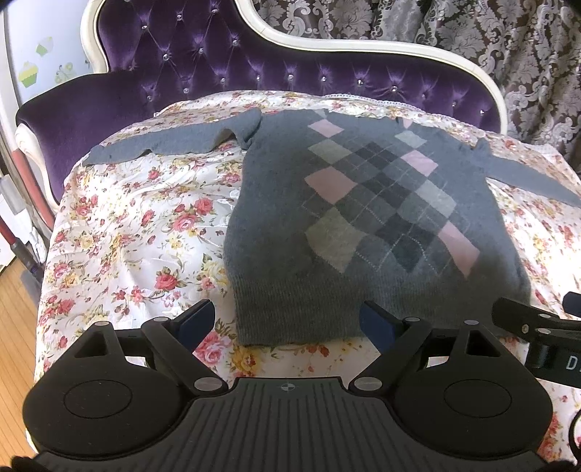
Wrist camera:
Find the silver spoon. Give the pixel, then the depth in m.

I don't see the silver spoon anywhere in the frame.

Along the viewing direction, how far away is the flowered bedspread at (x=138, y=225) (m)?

0.305 m

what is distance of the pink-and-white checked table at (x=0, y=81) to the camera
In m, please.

I can't tell, because I don't see any pink-and-white checked table.

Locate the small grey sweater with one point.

(x=363, y=218)

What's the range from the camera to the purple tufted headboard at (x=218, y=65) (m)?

0.621 m

